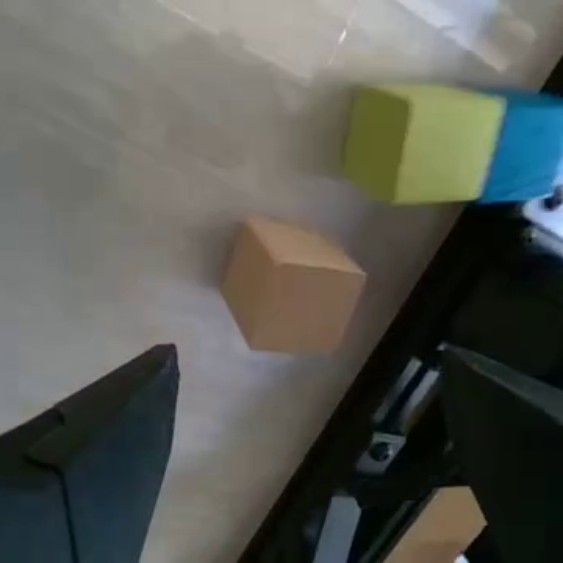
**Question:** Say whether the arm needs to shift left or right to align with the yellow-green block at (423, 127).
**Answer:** Easy: right.

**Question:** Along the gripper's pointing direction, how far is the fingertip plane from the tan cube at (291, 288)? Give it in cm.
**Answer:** 3.8 centimetres ahead.

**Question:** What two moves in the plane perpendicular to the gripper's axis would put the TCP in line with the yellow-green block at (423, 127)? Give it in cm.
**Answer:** Shift 3.0 centimetres to the right and 4.7 centimetres up.

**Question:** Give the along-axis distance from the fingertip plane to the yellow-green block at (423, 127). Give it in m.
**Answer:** It's 0.042 metres.

